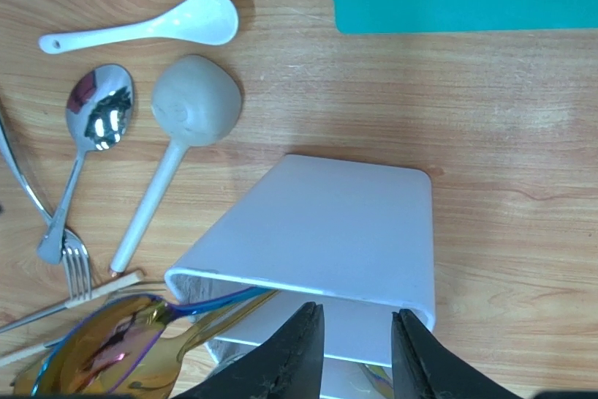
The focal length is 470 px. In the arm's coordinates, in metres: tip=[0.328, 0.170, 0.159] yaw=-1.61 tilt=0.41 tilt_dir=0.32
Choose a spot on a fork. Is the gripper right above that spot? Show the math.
Fork: at (75, 257)
Spot straight below the gripper: (365, 273)
Error right in the image: about -0.234 m
Error up in the image: about -0.077 m (measured in the arm's xy plane; from this camera angle, the point appears above the landing spot)
Image right, in the arm's axes = (cos(yaw), sin(yaw)) = (cos(-1.61), sin(-1.61)) = (-0.039, -0.999)
Image up, in the arm's axes = (-sin(yaw), cos(yaw)) = (0.999, -0.039)
Move = error right * image right + error up * image up = -0.234 * (-0.039, -0.999) + (-0.077) * (0.999, -0.039) = (-0.068, 0.237) m
New position = tip + move = (0.328, 0.170) + (-0.068, 0.237) = (0.260, 0.407) m
Length of the move = sqrt((-0.068)^2 + 0.237^2) = 0.247 m
Lined up (within 0.02 m)? 0.247 >= 0.02, so no
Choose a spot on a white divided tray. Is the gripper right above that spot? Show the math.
White divided tray: at (322, 237)
Spot straight below the gripper: (365, 273)
Error right in the image: about -0.020 m
Error up in the image: about 0.002 m
Image right, in the arm's axes = (cos(yaw), sin(yaw)) = (cos(-1.61), sin(-1.61)) = (-0.039, -0.999)
Image up, in the arm's axes = (-sin(yaw), cos(yaw)) = (0.999, -0.039)
Move = error right * image right + error up * image up = -0.020 * (-0.039, -0.999) + 0.002 * (0.999, -0.039) = (0.003, 0.020) m
New position = tip + move = (0.328, 0.170) + (0.003, 0.020) = (0.331, 0.190) m
Length of the move = sqrt(0.003^2 + 0.020^2) = 0.02022 m
Lined up (within 0.02 m)? 0.02022 >= 0.02, so no
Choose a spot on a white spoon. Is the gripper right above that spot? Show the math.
White spoon: at (202, 21)
Spot straight below the gripper: (365, 273)
Error right in the image: about -0.100 m
Error up in the image: about 0.078 m
Image right, in the arm's axes = (cos(yaw), sin(yaw)) = (cos(-1.61), sin(-1.61)) = (-0.039, -0.999)
Image up, in the arm's axes = (-sin(yaw), cos(yaw)) = (0.999, -0.039)
Move = error right * image right + error up * image up = -0.100 * (-0.039, -0.999) + 0.078 * (0.999, -0.039) = (0.082, 0.097) m
New position = tip + move = (0.328, 0.170) + (0.082, 0.097) = (0.410, 0.267) m
Length of the move = sqrt(0.082^2 + 0.097^2) = 0.127 m
Lined up (within 0.02 m)? 0.127 >= 0.02, so no
